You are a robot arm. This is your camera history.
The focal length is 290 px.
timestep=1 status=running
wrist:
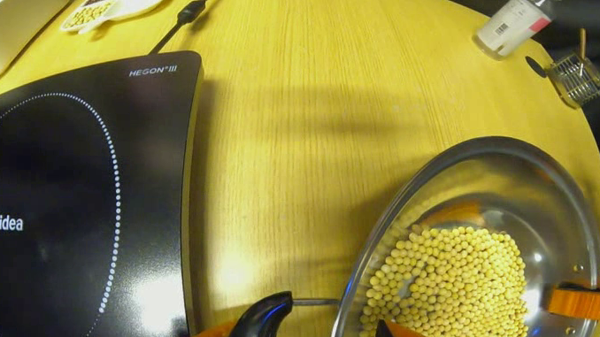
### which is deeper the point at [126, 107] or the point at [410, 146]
The point at [410, 146].

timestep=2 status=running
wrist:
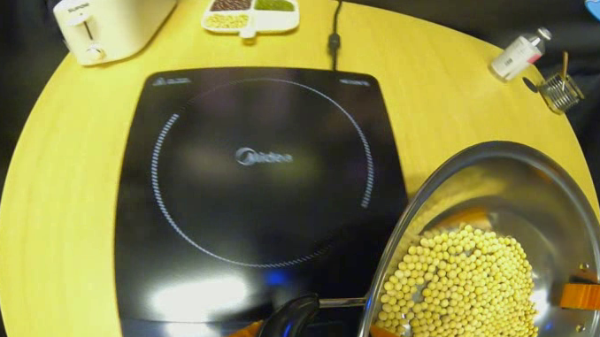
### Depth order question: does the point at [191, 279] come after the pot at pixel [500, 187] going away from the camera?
Yes.

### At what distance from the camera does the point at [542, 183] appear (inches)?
6.3 inches.

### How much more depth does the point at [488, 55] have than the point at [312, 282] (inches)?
11.6 inches.

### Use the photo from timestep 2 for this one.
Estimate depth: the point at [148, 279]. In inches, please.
7.9 inches.

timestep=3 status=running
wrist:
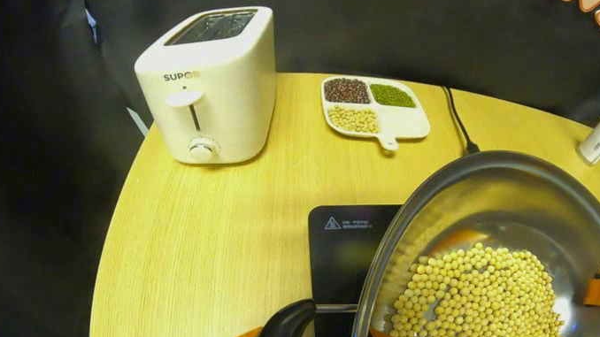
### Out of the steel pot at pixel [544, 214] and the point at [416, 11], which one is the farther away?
The point at [416, 11].

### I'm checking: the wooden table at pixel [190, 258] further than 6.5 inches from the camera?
Yes.

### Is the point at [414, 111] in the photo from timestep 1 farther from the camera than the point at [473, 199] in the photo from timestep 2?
Yes.

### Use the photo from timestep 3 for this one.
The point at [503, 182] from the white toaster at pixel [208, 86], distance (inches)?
10.1 inches.

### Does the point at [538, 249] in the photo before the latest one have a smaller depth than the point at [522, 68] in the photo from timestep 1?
Yes.

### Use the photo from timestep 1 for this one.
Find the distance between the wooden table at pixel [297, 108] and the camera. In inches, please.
8.7 inches.

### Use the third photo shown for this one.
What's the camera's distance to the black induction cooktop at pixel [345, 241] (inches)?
9.5 inches.

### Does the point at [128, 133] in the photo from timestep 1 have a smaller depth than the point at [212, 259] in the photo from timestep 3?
Yes.

